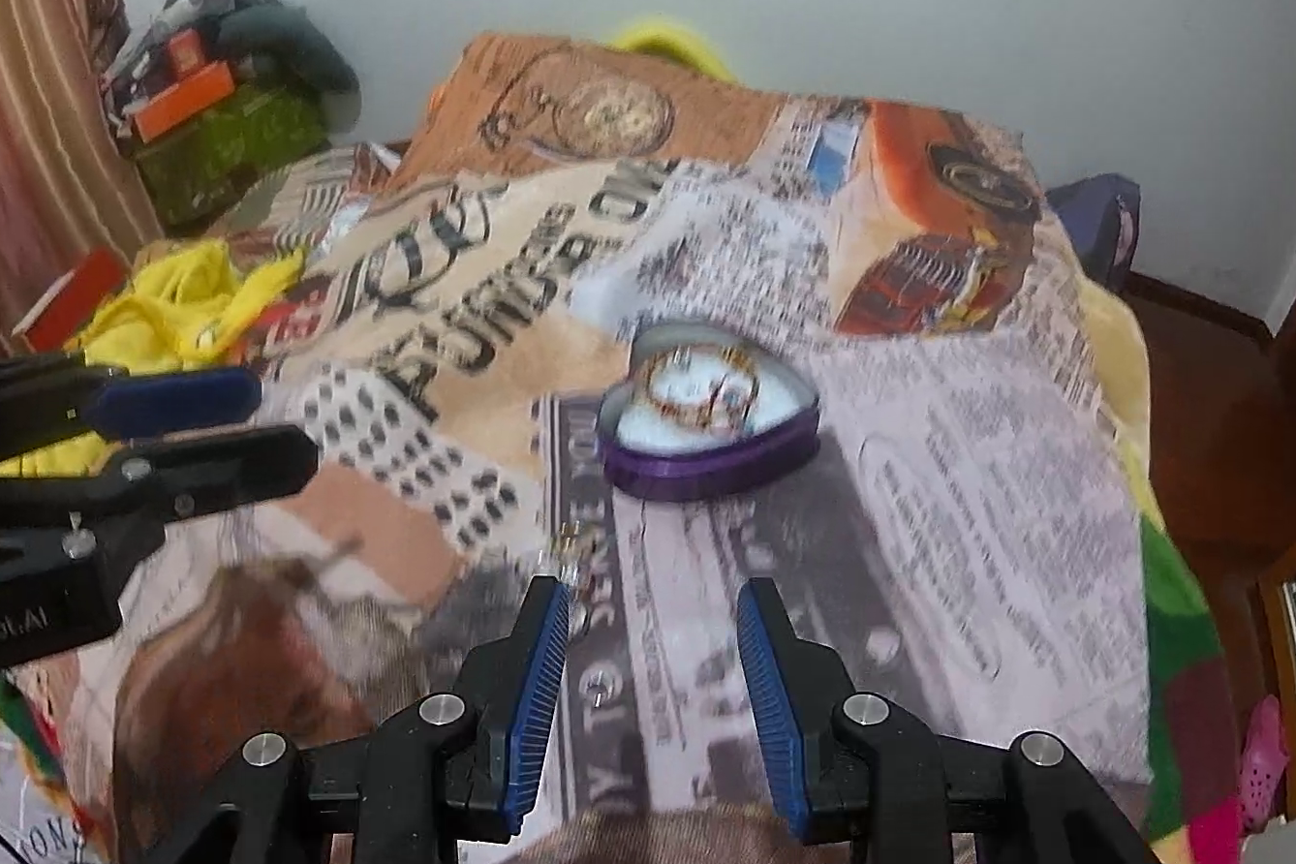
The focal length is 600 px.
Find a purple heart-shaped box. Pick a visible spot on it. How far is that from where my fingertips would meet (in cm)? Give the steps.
Where the fingertips would meet: at (649, 615), depth ≈ 12.9 cm
Purple heart-shaped box: at (747, 462), depth ≈ 25.0 cm
Forward = object depth - fingertip depth = 25.0 - 12.9 = 12.1 cm
Right of the fingertips ≈ 4.2 cm
Down from the fingertips ≈ -3.1 cm
Straight-line distance = sqrt(forward^2 + right^2 + down^2) = sqrt(12.1^2 + 4.2^2 + (-3.1)^2) = 13.2 cm
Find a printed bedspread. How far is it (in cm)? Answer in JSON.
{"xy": [972, 537], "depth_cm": 23.4}
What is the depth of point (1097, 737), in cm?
16.0
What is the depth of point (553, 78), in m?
0.576
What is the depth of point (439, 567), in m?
0.218
